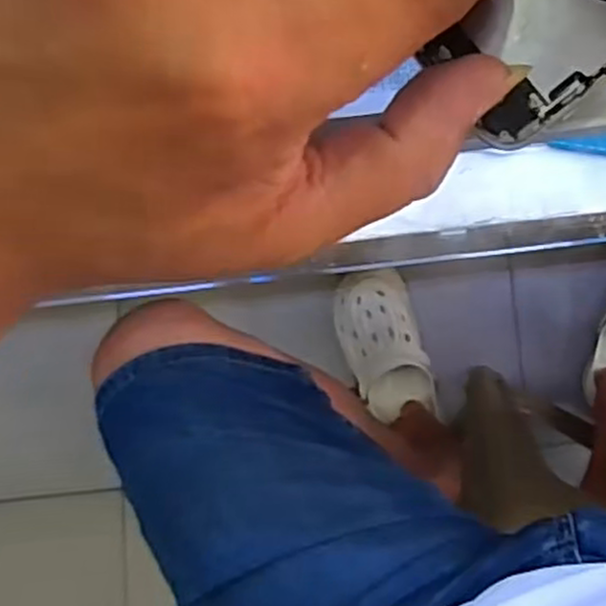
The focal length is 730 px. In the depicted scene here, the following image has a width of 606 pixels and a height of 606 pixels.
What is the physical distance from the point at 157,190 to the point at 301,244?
40 millimetres

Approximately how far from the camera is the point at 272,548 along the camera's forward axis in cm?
58.6

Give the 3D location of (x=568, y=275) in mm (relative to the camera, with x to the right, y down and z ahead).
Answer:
(389, -38, 1038)

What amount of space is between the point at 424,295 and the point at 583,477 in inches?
12.96

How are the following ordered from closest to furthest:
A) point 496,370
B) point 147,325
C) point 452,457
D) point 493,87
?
1. point 493,87
2. point 147,325
3. point 452,457
4. point 496,370

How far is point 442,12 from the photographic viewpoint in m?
0.138

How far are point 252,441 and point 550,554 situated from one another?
23.4cm

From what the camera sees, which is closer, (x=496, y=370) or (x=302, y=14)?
(x=302, y=14)

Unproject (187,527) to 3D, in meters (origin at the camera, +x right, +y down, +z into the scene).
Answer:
(-0.075, 0.154, 0.601)

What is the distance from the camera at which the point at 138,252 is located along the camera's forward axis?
0.499ft

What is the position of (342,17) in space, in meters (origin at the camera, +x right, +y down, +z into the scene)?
(0.006, -0.050, 0.124)

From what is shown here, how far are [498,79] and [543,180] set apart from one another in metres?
0.306

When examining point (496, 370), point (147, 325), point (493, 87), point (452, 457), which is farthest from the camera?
point (496, 370)

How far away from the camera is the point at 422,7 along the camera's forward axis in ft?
0.437

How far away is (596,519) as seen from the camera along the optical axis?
0.562 m

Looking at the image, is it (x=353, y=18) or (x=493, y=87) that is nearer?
(x=353, y=18)

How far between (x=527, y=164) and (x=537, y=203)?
26mm

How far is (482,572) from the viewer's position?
1.831 ft

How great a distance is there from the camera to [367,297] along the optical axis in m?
1.049

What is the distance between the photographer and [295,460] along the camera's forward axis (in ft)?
1.991

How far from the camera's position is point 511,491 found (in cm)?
74.2

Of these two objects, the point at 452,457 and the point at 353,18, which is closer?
the point at 353,18
